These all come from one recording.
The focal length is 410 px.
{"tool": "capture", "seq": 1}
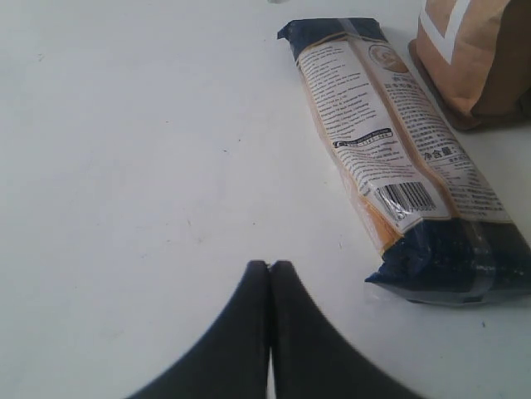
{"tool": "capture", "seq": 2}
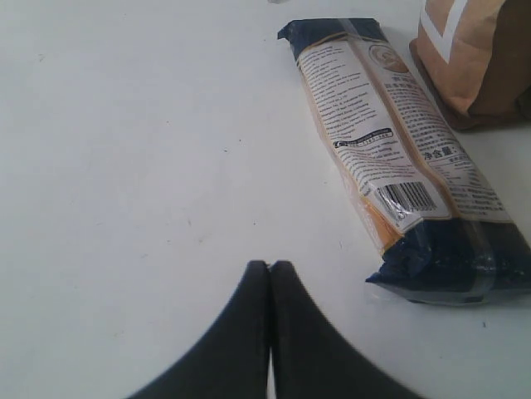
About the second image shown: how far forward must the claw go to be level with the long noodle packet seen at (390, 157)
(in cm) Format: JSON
{"answer_cm": 14.3}
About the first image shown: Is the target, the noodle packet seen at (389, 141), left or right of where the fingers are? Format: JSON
{"answer": "right"}
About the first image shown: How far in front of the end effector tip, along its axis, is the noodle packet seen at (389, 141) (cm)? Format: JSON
{"answer_cm": 15.4}
